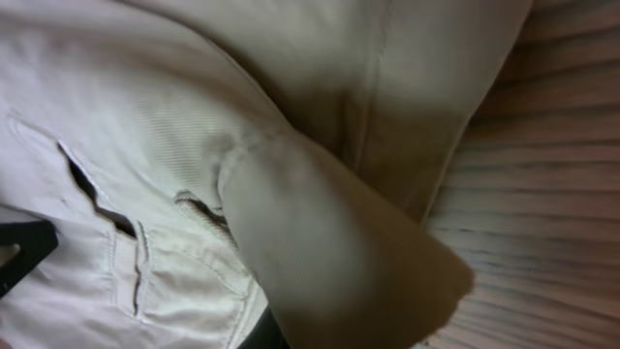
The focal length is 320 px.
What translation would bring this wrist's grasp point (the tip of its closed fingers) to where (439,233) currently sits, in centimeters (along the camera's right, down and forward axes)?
(5.1, -1.2, 2.5)

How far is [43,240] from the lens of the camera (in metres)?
0.156

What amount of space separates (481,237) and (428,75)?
62 millimetres

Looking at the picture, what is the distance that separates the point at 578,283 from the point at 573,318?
1.6cm

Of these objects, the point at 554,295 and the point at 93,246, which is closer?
the point at 554,295

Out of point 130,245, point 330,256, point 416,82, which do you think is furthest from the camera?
point 130,245

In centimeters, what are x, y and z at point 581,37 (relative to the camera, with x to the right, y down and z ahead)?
(7.1, -3.5, 8.1)

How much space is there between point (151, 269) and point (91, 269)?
4.4 centimetres

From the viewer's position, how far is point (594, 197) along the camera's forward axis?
9.3cm

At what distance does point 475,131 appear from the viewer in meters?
0.100

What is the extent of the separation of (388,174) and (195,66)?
7.7cm

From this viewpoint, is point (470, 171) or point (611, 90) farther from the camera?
point (470, 171)

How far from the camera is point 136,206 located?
14.8 centimetres

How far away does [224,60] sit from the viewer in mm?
108

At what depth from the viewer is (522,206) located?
10.3cm

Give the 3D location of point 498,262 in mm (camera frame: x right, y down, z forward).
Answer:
(70, 32, 114)

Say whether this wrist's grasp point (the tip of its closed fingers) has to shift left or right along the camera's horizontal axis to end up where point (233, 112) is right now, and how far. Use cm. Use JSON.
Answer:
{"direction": "left", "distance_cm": 2.4}

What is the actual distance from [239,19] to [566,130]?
0.350ft

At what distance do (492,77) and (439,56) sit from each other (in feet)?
0.054

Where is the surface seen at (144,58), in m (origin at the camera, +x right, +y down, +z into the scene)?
(-0.057, -0.040, 0.110)

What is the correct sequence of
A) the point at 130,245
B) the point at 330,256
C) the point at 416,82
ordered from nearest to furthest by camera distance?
1. the point at 330,256
2. the point at 416,82
3. the point at 130,245

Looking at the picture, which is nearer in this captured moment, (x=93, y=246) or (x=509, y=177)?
(x=509, y=177)

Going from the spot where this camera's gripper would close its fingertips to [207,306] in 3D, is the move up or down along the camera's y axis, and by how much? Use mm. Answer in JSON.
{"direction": "down", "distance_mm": 40}

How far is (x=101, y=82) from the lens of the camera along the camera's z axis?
11.4cm

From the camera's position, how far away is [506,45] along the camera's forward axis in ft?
0.282

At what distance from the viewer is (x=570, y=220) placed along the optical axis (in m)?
0.098

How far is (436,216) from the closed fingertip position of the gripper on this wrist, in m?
0.056
